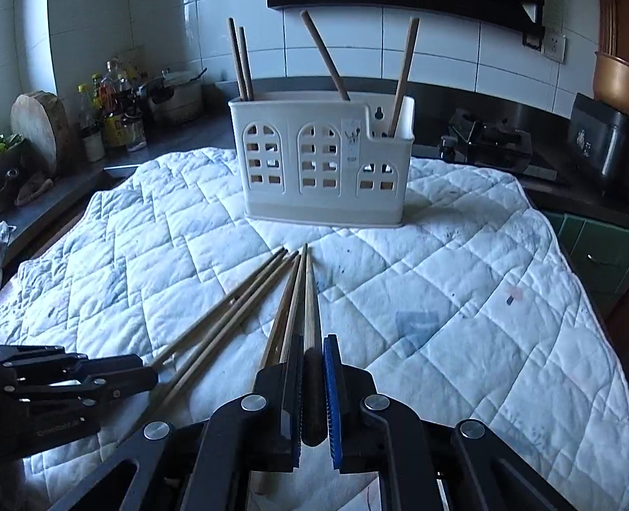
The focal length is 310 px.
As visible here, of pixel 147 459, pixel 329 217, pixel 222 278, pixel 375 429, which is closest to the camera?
pixel 147 459

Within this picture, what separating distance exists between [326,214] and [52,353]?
1.003 ft

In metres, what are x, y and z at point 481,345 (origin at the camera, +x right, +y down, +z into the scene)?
(0.135, 0.071, 0.218)

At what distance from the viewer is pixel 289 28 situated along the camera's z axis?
2.791 ft

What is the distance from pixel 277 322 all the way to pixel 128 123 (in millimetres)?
821

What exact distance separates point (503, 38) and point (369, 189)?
37.57 inches

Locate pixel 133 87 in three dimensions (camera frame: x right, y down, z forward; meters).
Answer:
(-0.569, -0.542, 0.763)

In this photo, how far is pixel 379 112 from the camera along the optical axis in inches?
12.86

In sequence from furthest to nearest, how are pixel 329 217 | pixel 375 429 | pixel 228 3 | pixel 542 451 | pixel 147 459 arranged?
pixel 228 3 > pixel 329 217 > pixel 542 451 > pixel 375 429 > pixel 147 459

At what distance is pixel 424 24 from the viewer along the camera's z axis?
29.87 inches

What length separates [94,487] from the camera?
0.040m

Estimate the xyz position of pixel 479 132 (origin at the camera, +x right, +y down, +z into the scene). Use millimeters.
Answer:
(428, -323, 684)

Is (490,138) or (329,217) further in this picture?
(490,138)

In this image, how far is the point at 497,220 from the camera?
366mm

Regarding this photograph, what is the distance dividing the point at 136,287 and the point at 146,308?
39mm

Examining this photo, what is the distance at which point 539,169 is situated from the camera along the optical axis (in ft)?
1.999

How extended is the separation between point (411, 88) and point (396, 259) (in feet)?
2.756

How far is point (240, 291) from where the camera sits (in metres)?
0.272

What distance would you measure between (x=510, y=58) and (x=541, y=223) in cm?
82.3

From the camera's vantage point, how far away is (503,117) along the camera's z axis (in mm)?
859

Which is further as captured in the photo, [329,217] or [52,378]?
[329,217]

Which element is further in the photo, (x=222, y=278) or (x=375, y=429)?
(x=222, y=278)

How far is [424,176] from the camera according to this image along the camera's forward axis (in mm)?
468
